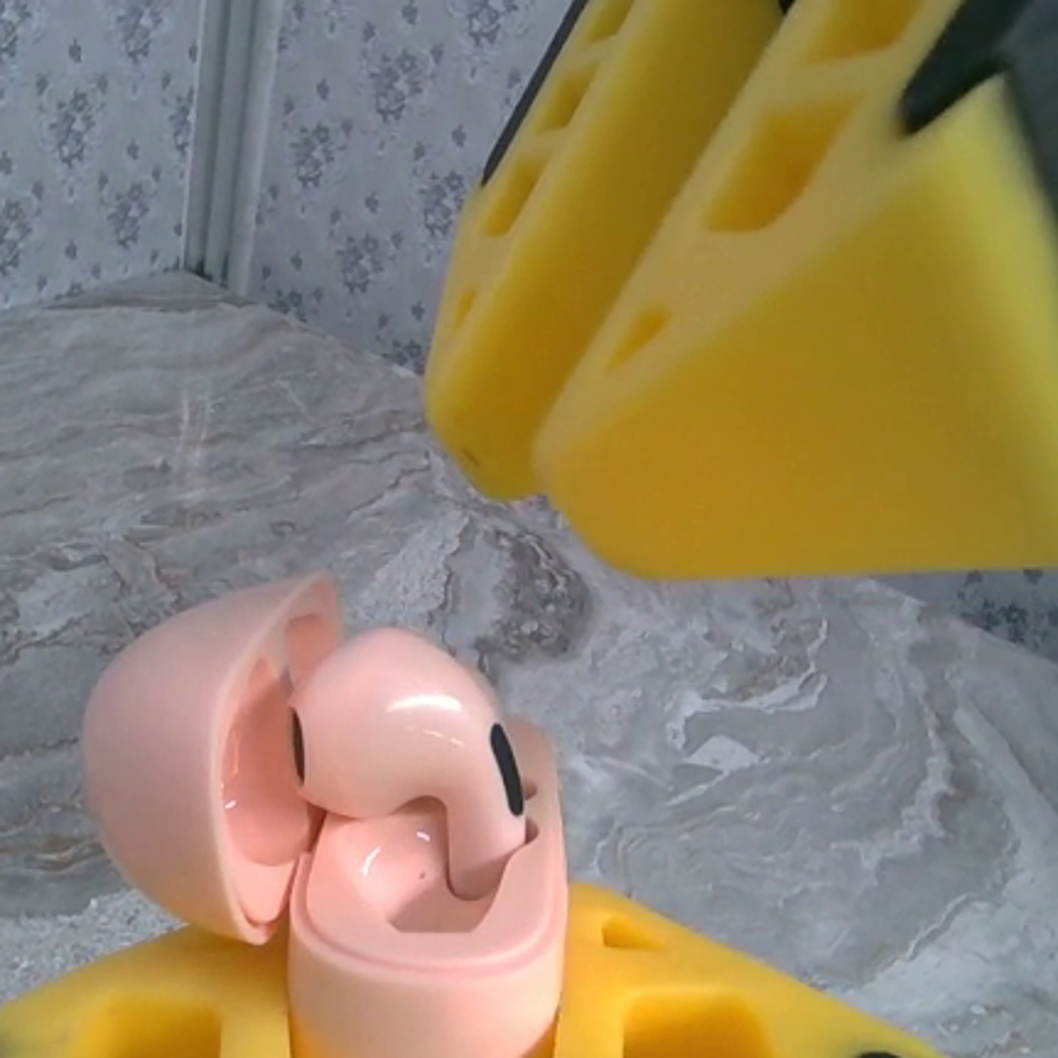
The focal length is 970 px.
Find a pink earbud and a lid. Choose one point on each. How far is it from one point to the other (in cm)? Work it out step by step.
Pink earbud: pixel (398, 725), depth ~ 7.0 cm
Lid: pixel (202, 811), depth ~ 6.2 cm
Gap in the image plane ~ 1.4 cm
Depth gap = 7.0 - 6.2 = 0.8 cm
Distance = sqrt(gap in the image plane**2 + depth gap**2) = sqrt(1.4**2 + 0.8**2) = 1.6 cm
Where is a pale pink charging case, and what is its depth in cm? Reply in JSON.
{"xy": [420, 988], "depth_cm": 6.1}
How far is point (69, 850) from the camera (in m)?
0.312
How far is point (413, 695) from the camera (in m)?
0.071
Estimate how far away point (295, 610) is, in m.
0.076
